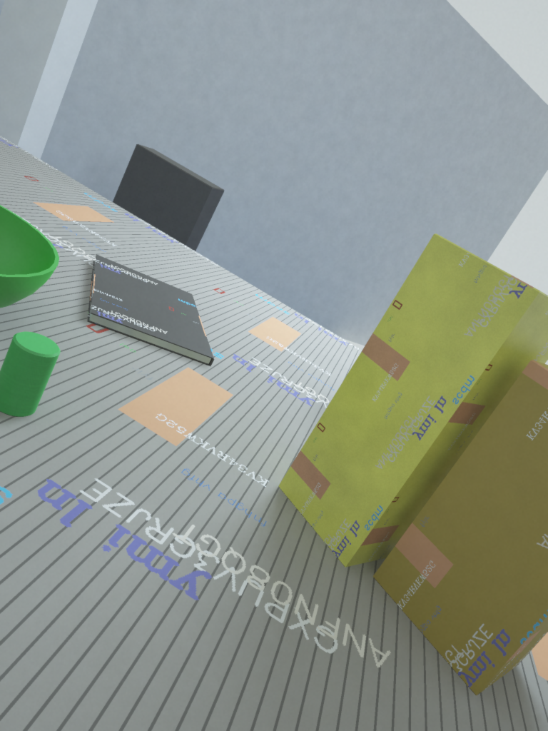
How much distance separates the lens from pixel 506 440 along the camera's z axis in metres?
0.322

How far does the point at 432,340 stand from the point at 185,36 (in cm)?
351.3

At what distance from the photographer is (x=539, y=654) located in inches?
15.27

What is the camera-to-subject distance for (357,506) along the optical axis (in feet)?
1.189

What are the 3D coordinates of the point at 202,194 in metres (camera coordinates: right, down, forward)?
(-0.320, -0.763, 2.548)

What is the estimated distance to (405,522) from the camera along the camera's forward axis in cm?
38.0

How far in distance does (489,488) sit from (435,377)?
70 millimetres

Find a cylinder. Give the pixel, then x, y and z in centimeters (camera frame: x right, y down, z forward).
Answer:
(26, 372), at (-13.9, 0.4, 32.0)

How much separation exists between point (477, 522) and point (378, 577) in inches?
3.09

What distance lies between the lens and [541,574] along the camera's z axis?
30.2 cm

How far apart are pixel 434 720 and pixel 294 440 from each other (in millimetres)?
244

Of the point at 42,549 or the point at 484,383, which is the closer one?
the point at 42,549

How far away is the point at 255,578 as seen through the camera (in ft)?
1.027

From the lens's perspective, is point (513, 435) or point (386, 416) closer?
point (513, 435)

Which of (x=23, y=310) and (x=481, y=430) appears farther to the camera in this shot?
(x=23, y=310)

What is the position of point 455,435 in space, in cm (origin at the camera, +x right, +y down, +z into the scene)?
(11.0, 4.3, 34.5)

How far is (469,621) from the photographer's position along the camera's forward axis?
12.77 inches

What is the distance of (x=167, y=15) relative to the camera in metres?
3.161
